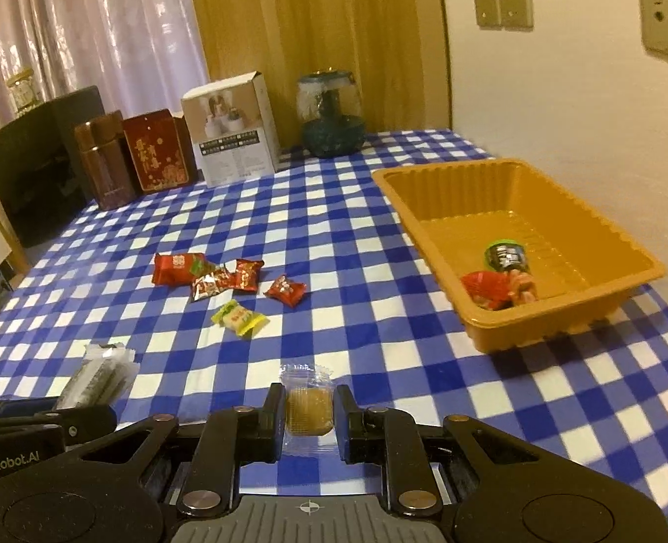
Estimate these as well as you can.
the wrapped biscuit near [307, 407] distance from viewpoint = 0.124 m
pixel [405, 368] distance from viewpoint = 0.270 m
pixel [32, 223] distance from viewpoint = 0.816 m
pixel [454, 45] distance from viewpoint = 0.657 m
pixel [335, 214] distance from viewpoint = 0.488 m
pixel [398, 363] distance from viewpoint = 0.276 m
